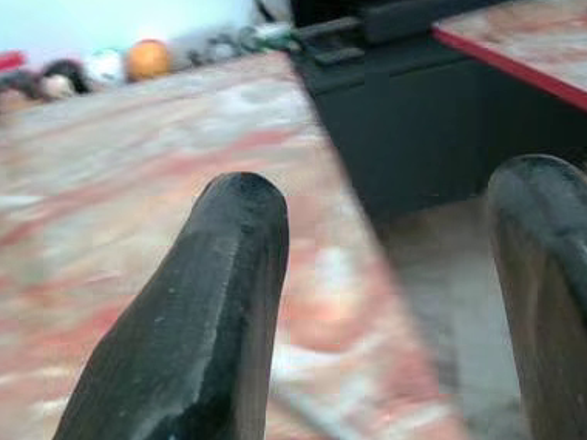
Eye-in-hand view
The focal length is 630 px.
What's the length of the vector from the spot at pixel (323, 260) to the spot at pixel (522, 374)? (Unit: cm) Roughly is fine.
29
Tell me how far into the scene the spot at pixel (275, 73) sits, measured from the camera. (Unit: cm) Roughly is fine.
79
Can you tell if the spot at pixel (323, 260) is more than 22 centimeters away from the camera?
Yes.
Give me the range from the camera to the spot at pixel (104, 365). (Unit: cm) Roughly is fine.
7
